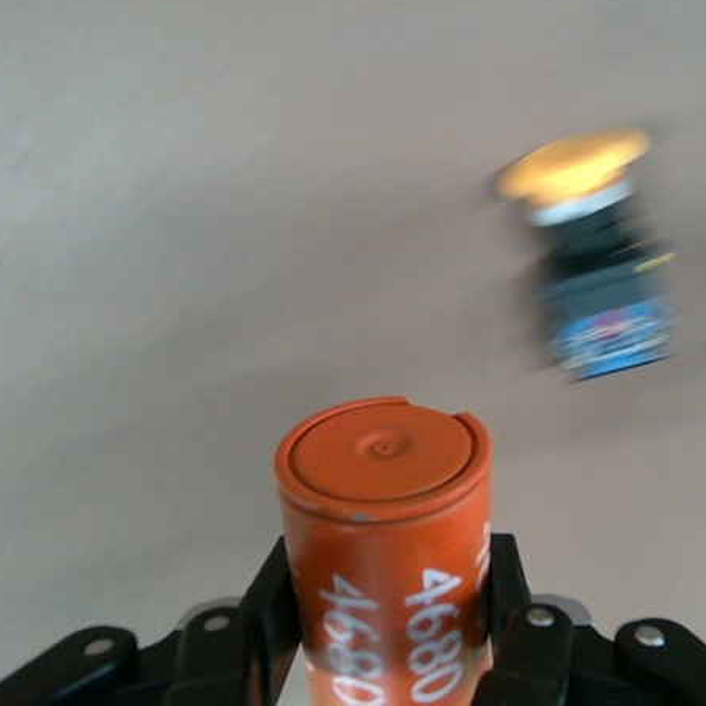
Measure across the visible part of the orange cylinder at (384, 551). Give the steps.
True span ≈ 4.0 cm
Edges: (288, 551), (488, 551)
Apparent span = 488 - 288 = 200 px
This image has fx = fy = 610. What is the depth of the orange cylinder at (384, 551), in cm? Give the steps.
Distance from the camera = focal length × true span / apparent span = 610 × 4.0 / 200 = 12.2 cm
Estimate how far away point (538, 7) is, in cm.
18.8
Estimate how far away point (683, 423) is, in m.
0.250
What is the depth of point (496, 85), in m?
0.197
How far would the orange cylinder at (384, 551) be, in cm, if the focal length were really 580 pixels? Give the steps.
Distance from the camera = focal length × true span / apparent span = 580 × 4.0 / 200 = 11.6 cm
